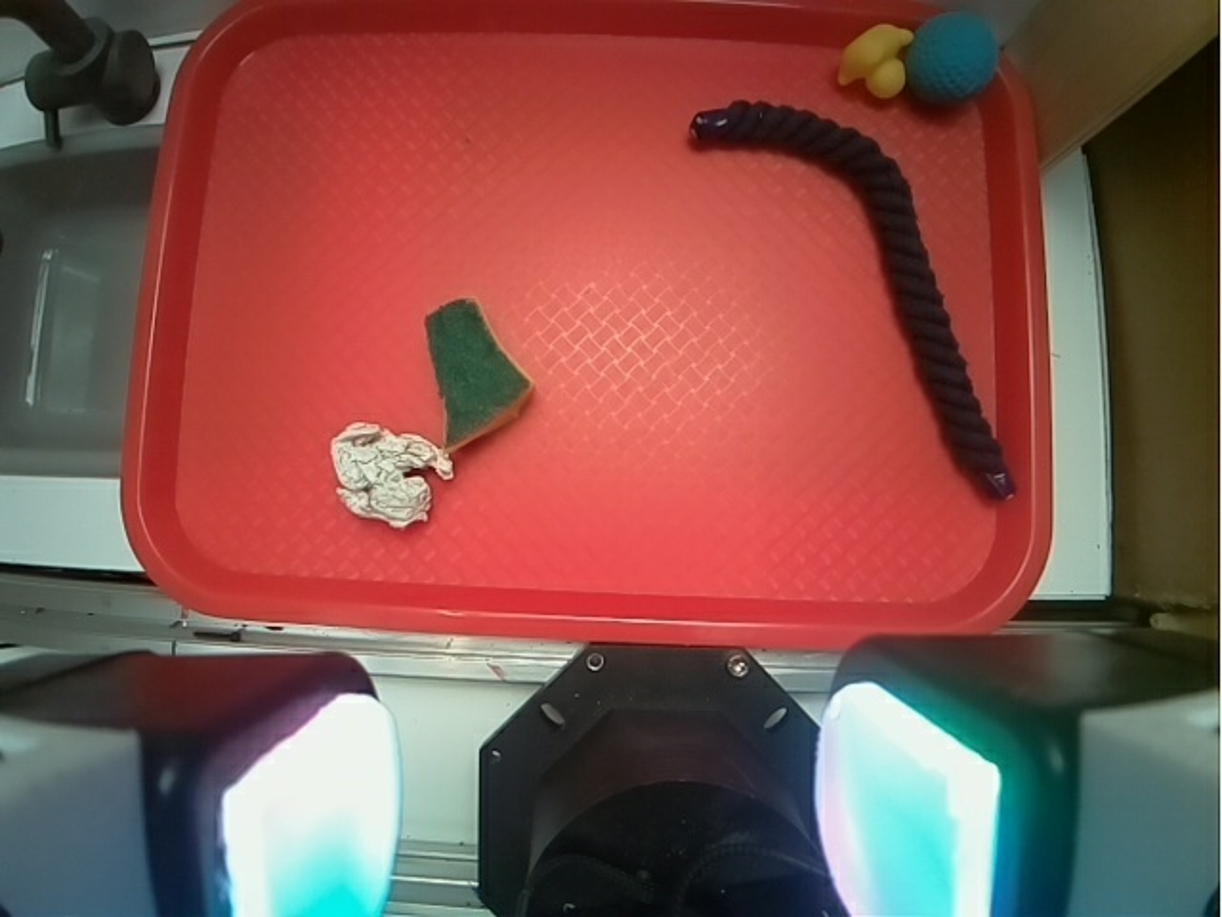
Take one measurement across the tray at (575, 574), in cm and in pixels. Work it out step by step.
Physical size ~ 40.5 cm
Edges: (140, 325), (1043, 325)
Apparent size = 1043 - 140 = 903 px
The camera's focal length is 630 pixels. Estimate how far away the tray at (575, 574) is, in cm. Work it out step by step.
Distance from the camera = focal length * physical size / apparent size = 630 * 40.5 / 903 = 28.3 cm
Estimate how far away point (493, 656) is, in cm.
27.9
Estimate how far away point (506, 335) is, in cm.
28.5
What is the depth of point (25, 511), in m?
0.293
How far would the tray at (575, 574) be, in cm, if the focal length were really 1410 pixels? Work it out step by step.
Distance from the camera = focal length * physical size / apparent size = 1410 * 40.5 / 903 = 63.2 cm
